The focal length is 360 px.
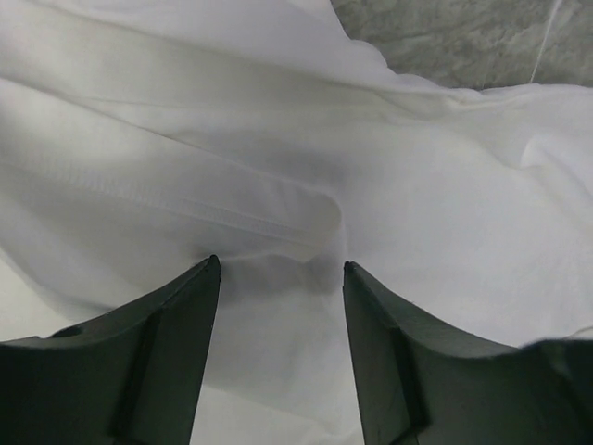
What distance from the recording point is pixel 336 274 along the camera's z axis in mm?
179

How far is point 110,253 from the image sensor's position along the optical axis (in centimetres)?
13.8

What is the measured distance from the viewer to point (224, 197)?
14.8cm

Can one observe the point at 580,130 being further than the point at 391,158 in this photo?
Yes

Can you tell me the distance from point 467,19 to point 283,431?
0.751 feet

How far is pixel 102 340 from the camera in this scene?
0.07 meters

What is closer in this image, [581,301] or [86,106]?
[86,106]

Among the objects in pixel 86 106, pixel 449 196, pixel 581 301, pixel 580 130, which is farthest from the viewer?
pixel 581 301

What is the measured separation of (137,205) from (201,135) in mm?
36

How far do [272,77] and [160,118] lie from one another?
0.04 metres

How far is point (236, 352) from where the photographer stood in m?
0.17

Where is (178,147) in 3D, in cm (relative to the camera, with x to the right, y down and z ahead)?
(-4.4, -2.9, 13.6)

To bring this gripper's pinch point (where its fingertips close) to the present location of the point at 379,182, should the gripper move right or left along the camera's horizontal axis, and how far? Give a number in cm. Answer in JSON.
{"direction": "right", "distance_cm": 4.6}

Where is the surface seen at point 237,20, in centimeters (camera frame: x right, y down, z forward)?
(-2.0, -7.2, 12.6)

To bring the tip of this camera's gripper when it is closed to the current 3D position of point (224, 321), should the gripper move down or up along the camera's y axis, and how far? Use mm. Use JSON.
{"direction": "down", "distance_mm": 26}

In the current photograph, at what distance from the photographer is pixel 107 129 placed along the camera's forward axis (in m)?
0.12

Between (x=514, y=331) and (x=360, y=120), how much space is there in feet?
0.65

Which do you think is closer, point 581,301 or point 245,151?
point 245,151

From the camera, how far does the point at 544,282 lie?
24.8 cm

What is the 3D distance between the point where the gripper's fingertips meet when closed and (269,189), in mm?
33

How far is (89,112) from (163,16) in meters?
0.04

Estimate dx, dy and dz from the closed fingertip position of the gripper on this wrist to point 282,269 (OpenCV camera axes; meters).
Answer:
(0.000, 0.003, 0.018)

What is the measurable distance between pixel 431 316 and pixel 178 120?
0.11 meters

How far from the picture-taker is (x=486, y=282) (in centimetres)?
22.5

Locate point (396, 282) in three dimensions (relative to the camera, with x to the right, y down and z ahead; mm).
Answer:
(55, 31, 197)

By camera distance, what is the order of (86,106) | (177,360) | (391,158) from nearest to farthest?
(177,360)
(86,106)
(391,158)

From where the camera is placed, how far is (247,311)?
0.17 m
